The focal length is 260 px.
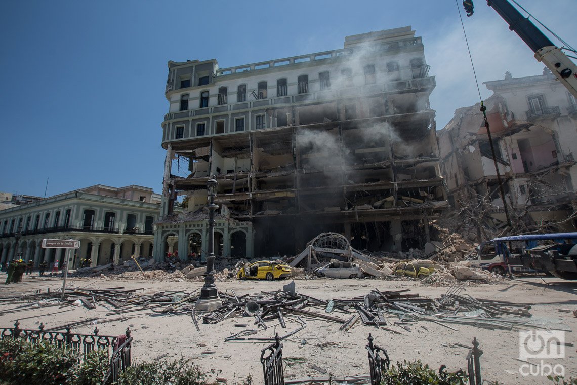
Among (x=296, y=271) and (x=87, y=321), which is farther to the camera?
(x=296, y=271)

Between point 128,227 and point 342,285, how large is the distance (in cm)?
3701

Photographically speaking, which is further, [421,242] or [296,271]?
[421,242]

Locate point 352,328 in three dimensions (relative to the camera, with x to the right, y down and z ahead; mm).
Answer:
(1600, 3397, 6402)

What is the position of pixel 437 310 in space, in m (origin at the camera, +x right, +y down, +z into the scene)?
(4.38, 3.45, 7.52)

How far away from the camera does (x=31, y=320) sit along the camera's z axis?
305 inches

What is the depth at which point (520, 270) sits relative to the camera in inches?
536

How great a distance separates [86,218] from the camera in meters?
35.2

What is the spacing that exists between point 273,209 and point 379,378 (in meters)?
24.6

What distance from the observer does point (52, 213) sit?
36.8 metres

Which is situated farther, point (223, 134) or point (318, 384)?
point (223, 134)

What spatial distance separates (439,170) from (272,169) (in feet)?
58.2

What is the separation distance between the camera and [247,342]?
558cm

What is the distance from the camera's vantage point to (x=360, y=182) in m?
28.0

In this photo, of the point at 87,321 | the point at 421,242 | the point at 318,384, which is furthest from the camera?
the point at 421,242

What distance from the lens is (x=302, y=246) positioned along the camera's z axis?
25.7 m

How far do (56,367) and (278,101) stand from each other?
29542mm

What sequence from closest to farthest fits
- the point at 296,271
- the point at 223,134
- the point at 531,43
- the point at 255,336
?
1. the point at 255,336
2. the point at 531,43
3. the point at 296,271
4. the point at 223,134

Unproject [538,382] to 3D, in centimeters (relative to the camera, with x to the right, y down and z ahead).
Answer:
(361, 274, 369)

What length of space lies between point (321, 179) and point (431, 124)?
1219 centimetres

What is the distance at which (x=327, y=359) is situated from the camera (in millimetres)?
4637

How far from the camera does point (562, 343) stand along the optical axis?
16.3 ft

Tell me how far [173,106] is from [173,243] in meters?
23.6
